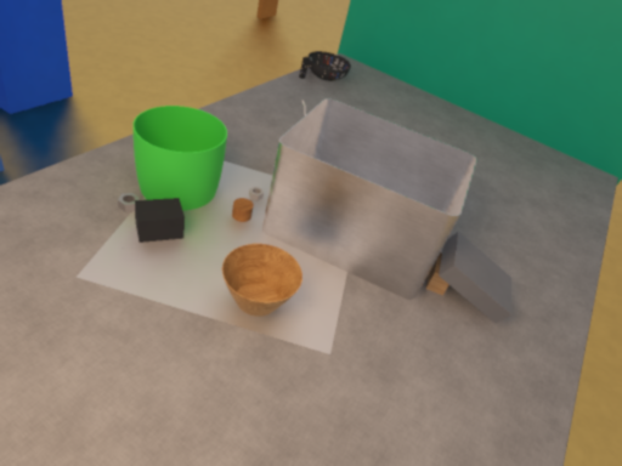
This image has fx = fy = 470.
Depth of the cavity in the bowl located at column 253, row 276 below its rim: 6.2cm
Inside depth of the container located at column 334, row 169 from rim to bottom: 19.0cm
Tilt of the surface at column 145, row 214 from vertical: 89°
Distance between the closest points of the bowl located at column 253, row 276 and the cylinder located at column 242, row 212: 13.4cm
